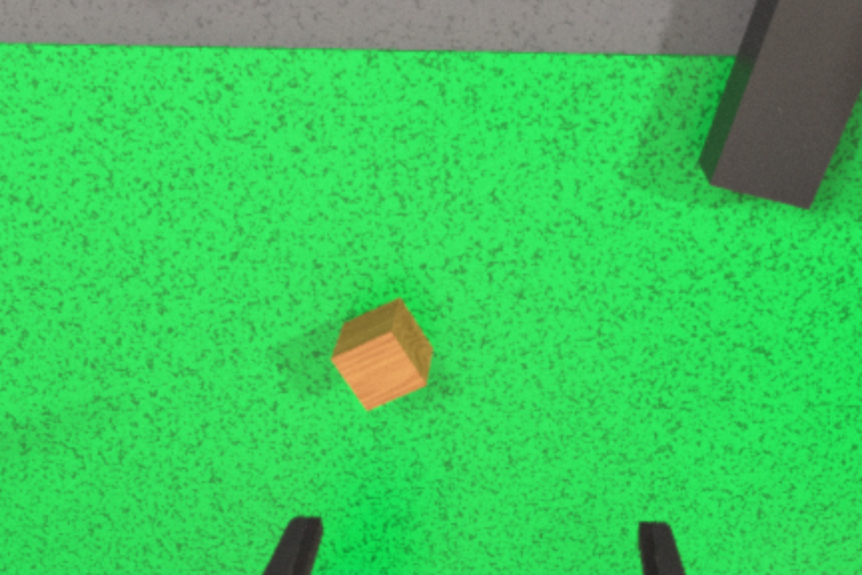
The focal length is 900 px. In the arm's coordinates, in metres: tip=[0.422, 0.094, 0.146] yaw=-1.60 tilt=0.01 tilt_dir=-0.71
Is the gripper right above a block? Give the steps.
Block: pixel (803, 62)
Where the gripper would land: (499, 236)
Offset right in the image ~ 0.081 m
Offset up in the image ~ 0.059 m
Image right, in the arm's axes = (cos(yaw), sin(yaw)) = (cos(-1.60), sin(-1.60)) = (-0.029, -1.000)
Image up, in the arm's axes = (-sin(yaw), cos(yaw)) = (1.000, -0.029)
Move = offset right * image right + offset up * image up = 0.081 * (-0.029, -1.000) + 0.059 * (1.000, -0.029) = (0.057, -0.083) m
Target = tip + move = (0.422, 0.094) + (0.057, -0.083) = (0.479, 0.011) m
Length of the move = sqrt(0.057**2 + (-0.083)**2) = 0.101 m
Lined up (within 0.02 m)? 0.101 >= 0.02, so no
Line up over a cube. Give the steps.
Cube: pixel (384, 354)
Where the gripper would land: (499, 236)
Offset right in the image ~ -0.034 m
Offset up in the image ~ -0.029 m
Image right, in the arm's axes = (cos(yaw), sin(yaw)) = (cos(-1.60), sin(-1.60)) = (-0.029, -1.000)
Image up, in the arm's axes = (-sin(yaw), cos(yaw)) = (1.000, -0.029)
Move = offset right * image right + offset up * image up = -0.034 * (-0.029, -1.000) + (-0.029) * (1.000, -0.029) = (-0.028, 0.035) m
Target = tip + move = (0.422, 0.094) + (-0.028, 0.035) = (0.394, 0.129) m
Length of the move = sqrt((-0.028)**2 + 0.035**2) = 0.045 m
Lined up before moving (within 0.02 m)? 0.045 >= 0.02, so no
